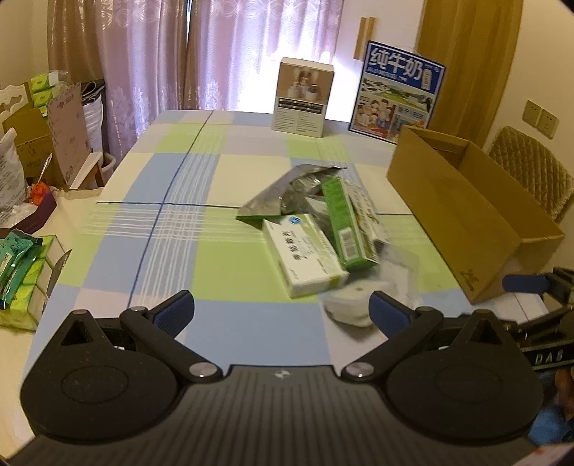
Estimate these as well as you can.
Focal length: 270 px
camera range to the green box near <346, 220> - 11.9 inches
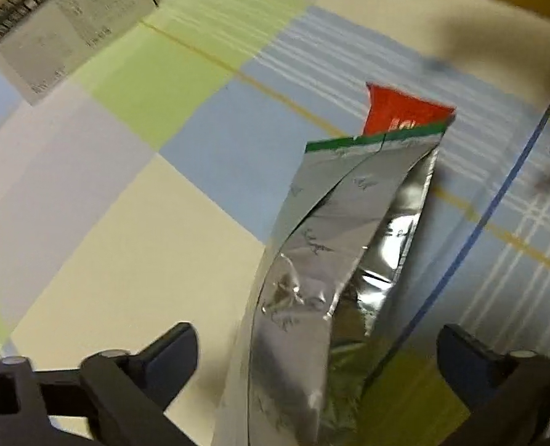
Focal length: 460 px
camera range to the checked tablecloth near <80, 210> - 10.1 inches
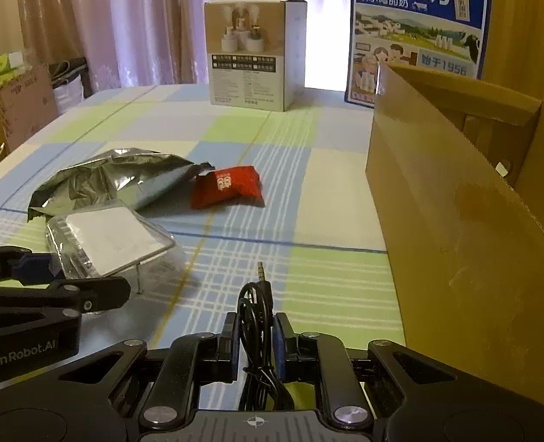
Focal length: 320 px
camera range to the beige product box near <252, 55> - 17.2 inches
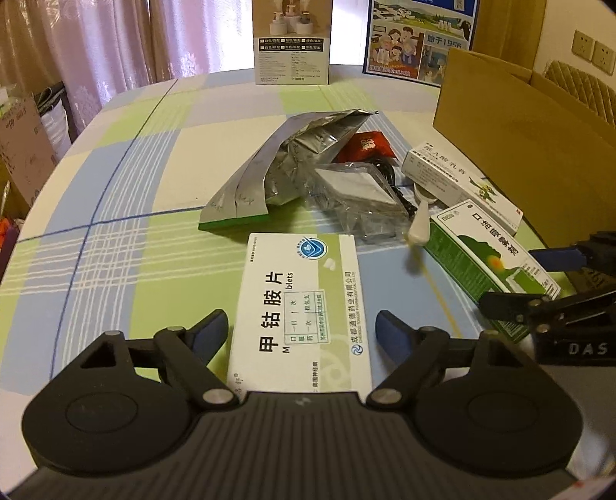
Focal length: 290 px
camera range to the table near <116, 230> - 8.5 inches
